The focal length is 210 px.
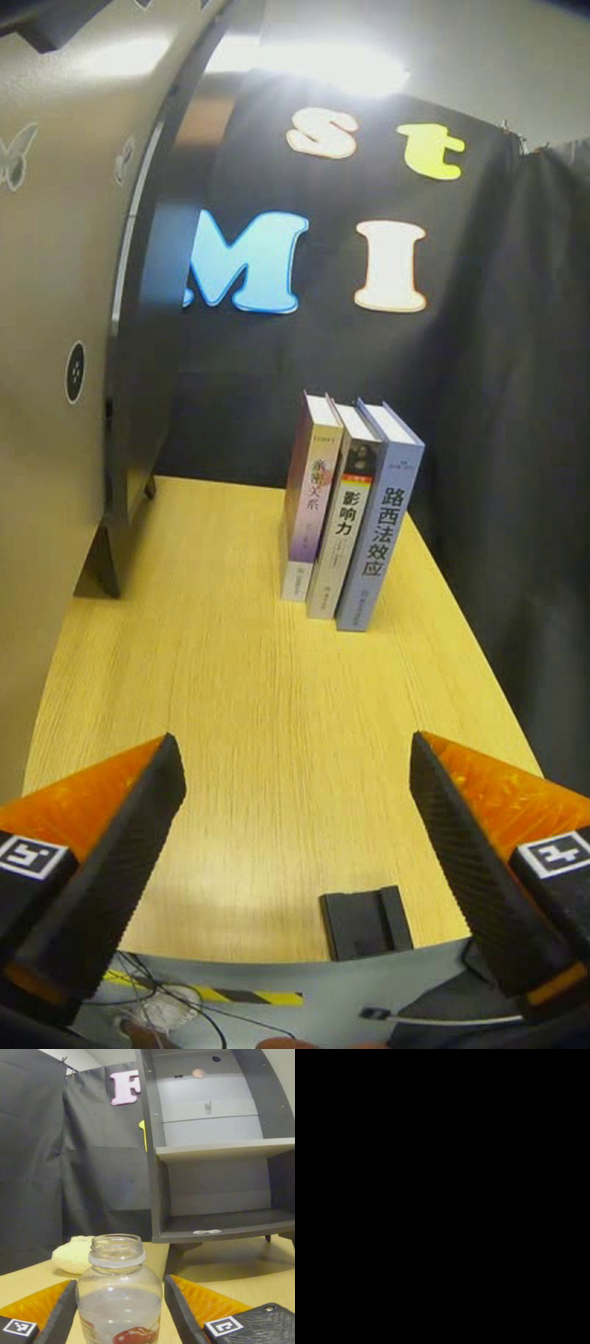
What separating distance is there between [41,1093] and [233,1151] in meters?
1.186

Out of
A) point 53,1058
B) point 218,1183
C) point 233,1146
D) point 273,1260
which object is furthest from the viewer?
point 53,1058

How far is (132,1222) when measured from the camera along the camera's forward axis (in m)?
1.067

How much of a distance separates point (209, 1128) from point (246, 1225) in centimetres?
40.9

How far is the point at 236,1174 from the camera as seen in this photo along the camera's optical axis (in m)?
0.659

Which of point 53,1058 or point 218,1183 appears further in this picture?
point 53,1058

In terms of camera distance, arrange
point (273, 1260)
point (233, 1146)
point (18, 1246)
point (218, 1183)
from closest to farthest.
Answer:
1. point (233, 1146)
2. point (273, 1260)
3. point (218, 1183)
4. point (18, 1246)

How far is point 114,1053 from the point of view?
7.847 feet

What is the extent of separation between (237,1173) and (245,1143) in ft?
0.973

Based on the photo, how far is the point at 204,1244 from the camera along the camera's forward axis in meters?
0.765

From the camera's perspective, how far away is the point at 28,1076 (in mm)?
887

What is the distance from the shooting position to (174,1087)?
672 millimetres

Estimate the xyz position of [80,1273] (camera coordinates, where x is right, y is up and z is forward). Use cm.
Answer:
(-17.4, -24.5, 50.3)

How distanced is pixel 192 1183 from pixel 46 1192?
2.528 ft

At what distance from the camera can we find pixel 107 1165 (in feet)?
3.544

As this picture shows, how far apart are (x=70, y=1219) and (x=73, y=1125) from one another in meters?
0.649

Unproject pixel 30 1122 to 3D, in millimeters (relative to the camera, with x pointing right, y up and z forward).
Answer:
(-652, 465, 929)

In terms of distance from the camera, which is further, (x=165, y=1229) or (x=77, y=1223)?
(x=77, y=1223)

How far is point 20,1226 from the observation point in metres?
0.876

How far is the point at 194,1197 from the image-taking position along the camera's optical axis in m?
0.697

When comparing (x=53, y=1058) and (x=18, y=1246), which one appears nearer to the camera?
(x=18, y=1246)

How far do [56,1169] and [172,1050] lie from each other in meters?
0.952

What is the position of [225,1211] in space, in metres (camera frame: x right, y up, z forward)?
(0.275, -0.065, 0.680)
